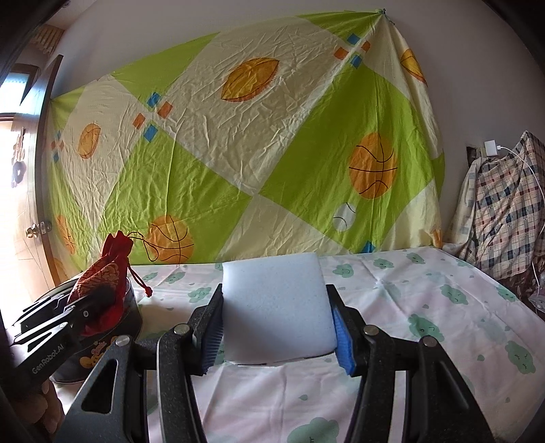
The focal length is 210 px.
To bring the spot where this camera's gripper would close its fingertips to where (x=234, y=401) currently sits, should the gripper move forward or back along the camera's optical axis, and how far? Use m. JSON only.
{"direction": "forward", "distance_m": 0.024}

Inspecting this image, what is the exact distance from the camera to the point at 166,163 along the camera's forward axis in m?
0.45

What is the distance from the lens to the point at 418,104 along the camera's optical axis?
374 millimetres

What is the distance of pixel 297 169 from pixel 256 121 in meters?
0.15

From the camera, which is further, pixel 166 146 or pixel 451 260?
pixel 166 146

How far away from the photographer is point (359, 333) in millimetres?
72

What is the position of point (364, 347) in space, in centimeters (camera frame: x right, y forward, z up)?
(3.4, 6.6, -4.3)

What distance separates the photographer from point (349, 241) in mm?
502

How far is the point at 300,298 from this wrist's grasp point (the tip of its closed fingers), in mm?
34

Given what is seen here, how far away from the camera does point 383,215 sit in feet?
1.56

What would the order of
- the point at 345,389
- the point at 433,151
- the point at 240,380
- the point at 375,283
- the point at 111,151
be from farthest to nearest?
the point at 111,151 → the point at 433,151 → the point at 375,283 → the point at 240,380 → the point at 345,389

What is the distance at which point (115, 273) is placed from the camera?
14.9cm

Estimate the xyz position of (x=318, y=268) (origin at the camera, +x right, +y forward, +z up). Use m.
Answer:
(0.023, 0.109, -0.018)

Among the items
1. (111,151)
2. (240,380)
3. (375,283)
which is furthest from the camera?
(111,151)

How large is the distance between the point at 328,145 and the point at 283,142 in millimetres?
105

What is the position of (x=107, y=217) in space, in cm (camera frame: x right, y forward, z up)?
(-51.8, 49.5, 5.2)

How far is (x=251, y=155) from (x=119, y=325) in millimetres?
418

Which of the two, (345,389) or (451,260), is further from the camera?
(451,260)

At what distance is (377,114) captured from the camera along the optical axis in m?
0.41

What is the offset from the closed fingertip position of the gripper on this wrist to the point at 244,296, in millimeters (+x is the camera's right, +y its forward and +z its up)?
(-16, -28, 5)

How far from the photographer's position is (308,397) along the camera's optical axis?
15.2 cm

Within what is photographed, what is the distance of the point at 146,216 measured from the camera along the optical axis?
1.603 feet

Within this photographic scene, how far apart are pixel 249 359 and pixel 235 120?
0.47m

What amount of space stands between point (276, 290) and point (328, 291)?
0.03 m

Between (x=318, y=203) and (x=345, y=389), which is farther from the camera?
(x=318, y=203)

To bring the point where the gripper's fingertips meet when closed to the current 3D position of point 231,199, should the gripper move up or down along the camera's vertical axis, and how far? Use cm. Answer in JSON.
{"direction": "up", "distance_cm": 11.8}

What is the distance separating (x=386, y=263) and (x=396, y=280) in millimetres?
85
